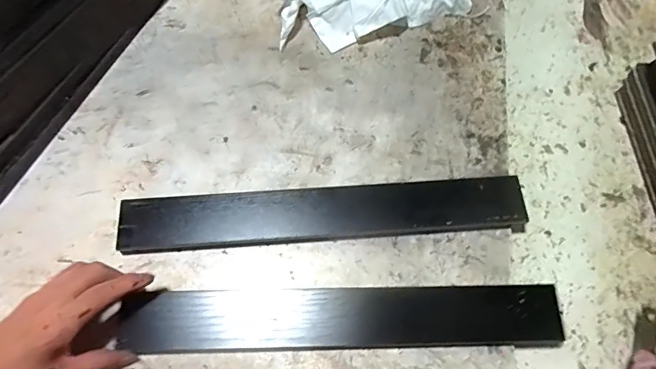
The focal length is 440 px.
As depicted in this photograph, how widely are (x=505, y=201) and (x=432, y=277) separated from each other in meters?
0.107

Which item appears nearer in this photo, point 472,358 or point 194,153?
point 472,358

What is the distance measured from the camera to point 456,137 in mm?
483

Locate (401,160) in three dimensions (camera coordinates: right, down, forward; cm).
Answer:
(7.9, -2.5, 47.2)

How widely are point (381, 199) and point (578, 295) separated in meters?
0.217

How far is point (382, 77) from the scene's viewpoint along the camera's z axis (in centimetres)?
51.1

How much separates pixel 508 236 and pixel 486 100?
0.160 m

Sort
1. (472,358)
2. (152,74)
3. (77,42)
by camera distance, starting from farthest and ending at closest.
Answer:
(152,74), (77,42), (472,358)

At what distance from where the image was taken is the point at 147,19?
0.526 m

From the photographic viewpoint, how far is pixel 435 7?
53.5 cm

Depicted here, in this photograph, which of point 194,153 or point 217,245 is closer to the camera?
point 217,245

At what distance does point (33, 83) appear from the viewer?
1.423 feet

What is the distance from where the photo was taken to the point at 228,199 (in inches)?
17.09

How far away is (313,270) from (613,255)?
0.309m

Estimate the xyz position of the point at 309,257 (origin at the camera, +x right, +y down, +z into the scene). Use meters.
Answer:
(-0.018, 0.071, 0.429)

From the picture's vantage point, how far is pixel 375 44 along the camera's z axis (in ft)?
1.726

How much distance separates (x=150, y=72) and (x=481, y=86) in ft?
1.251

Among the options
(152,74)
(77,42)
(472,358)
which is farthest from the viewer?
(152,74)

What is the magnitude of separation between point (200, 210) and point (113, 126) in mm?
149

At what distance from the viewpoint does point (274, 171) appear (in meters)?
0.464

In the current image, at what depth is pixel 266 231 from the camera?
430mm

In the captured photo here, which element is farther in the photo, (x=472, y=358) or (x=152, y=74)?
(x=152, y=74)

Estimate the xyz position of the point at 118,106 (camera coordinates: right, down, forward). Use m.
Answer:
(-0.231, -0.086, 0.490)
